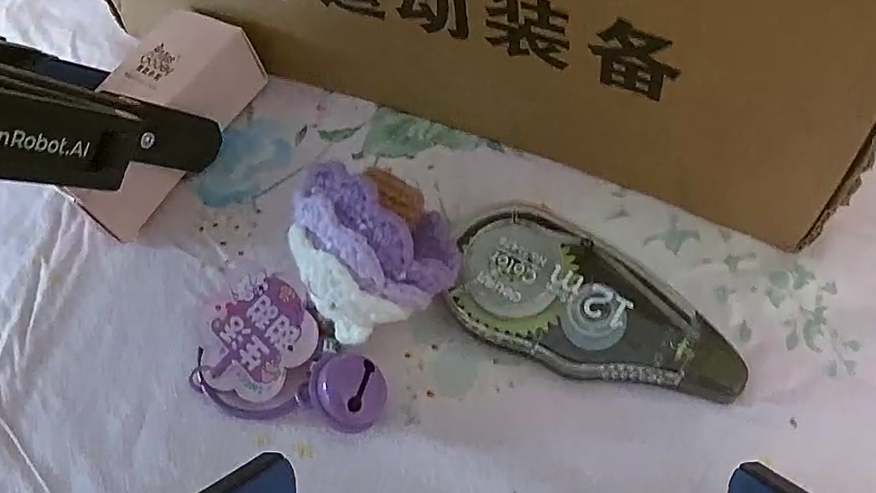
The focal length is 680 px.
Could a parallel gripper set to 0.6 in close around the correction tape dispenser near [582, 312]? no
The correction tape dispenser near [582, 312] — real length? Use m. It's about 0.084 m long.
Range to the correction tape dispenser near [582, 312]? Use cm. The correction tape dispenser near [582, 312] sits about 17.3 cm away.
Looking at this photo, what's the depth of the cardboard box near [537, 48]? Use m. Estimated at 0.162 m.
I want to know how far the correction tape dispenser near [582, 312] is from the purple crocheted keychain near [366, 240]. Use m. I get 0.058 m.
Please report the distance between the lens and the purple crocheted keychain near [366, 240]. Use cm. The purple crocheted keychain near [366, 240] sits about 15.5 cm away.
